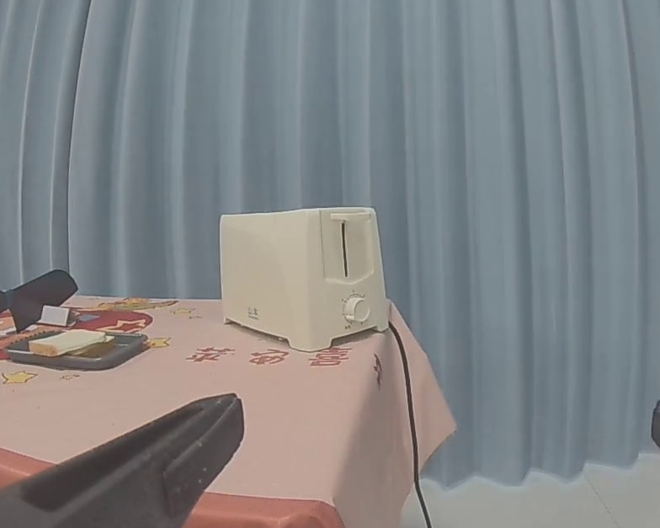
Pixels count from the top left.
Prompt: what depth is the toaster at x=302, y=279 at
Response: About 1.7 ft.

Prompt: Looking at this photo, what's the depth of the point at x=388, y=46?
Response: About 4.0 ft.

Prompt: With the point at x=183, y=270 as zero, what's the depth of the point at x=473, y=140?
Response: About -0.7 ft.

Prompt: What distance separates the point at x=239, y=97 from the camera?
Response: About 4.3 ft.

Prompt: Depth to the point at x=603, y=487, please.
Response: About 3.9 ft.

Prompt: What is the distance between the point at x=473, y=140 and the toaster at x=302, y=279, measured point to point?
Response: About 3.0 ft.

